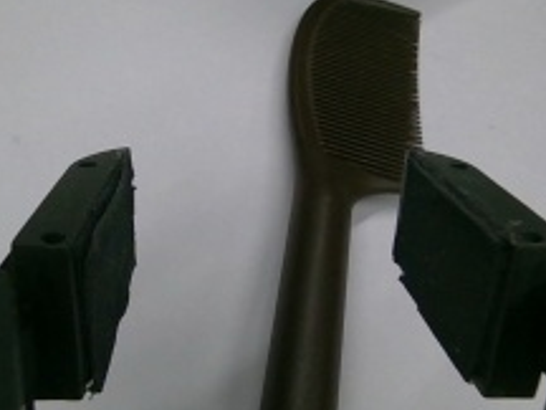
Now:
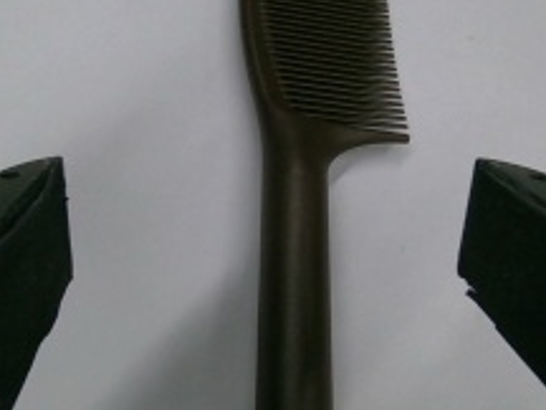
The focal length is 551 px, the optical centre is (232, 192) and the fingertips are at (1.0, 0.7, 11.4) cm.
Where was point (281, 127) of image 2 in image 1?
[315, 164]
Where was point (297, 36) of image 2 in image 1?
[337, 99]
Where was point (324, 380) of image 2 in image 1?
[331, 374]
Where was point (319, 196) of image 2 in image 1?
[343, 220]
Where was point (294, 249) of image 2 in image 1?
[316, 257]
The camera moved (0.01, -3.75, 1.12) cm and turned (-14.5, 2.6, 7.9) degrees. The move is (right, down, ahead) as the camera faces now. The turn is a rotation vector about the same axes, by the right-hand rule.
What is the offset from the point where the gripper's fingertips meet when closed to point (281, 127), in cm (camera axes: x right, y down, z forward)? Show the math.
Same point in image 1: (315, 164)
Lens distortion: small
Without the rotation = (315, 164) rotated by (14.5, -2.6, -7.9) degrees = (278, 10)
Shift in y = 10 - 127 = -117 px
Pixels from centre = 10 - 192 = -182 px
Depth = (focal length * move down - pixels from centre * move ahead) / shift = (551 * (-3.75) - (-182) * 1.12) / (-117) = (-2066.25 - (-203.84)) / (-117) = -1862.41 / (-117) = 15.9 cm
Right of the camera = (x - centre x) * depth / focal length = (281 - 232) * 15.9 / 551 = 1.4 cm
Down from the camera = (y - centre y) * depth / focal length = (127 - 192) * 15.9 / 551 = -1.9 cm
Offset = (right, down, depth) - fingertips = (1.4, -1.9, 15.9) - (1.0, 0.7, 11.4) = (0.4, -2.6, 4.5) cm
Between the fingers? no
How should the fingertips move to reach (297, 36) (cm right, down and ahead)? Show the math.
Same point in image 1: (337, 99)
Lens distortion: small
Without the rotation = (337, 99) rotated by (14.5, -2.6, -7.9) degrees = (294, -66)
Shift in y = -66 - 36 = -102 px
Pixels from centre = -66 - 192 = -258 px
Depth = (focal length * move down - pixels from centre * move ahead) / shift = (551 * (-3.75) - (-258) * 1.12) / (-102) = (-2066.25 - (-288.96)) / (-102) = -1777.29 / (-102) = 17.4 cm
Right of the camera = (x - centre x) * depth / focal length = (297 - 232) * 17.4 / 551 = 2.1 cm
Down from the camera = (y - centre y) * depth / focal length = (36 - 192) * 17.4 / 551 = -4.9 cm
Offset = (right, down, depth) - fingertips = (2.1, -4.9, 17.4) - (1.0, 0.7, 11.4) = (1.1, -5.6, 6.0) cm
Between the fingers? no
